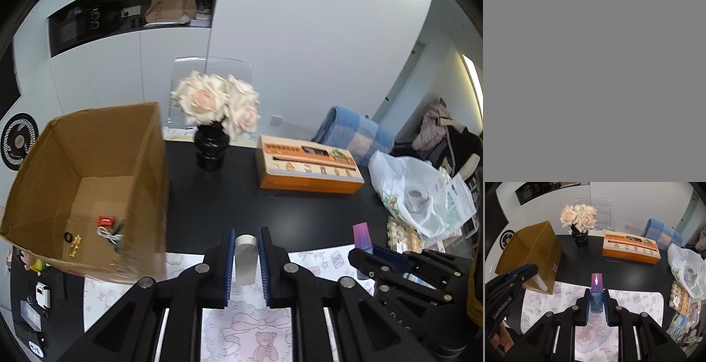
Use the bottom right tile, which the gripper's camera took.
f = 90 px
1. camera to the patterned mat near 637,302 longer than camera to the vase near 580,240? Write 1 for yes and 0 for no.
0
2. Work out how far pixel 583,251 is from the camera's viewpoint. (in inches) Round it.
19 in
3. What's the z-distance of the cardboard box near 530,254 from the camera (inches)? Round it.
8 in
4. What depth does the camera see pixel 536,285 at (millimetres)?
252 mm
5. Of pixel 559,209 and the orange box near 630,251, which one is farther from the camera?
pixel 559,209
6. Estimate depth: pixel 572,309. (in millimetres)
74 mm
